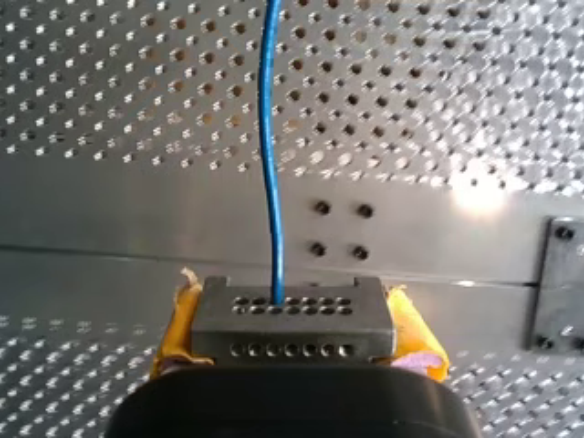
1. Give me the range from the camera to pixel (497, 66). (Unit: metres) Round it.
0.38 metres.
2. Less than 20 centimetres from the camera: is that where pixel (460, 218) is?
Nope.
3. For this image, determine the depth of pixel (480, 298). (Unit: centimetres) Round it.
40 centimetres.
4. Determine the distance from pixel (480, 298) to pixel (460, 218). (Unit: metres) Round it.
0.06 metres.
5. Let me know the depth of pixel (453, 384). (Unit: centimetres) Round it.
41 centimetres.
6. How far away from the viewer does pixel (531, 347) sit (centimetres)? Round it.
40 centimetres.
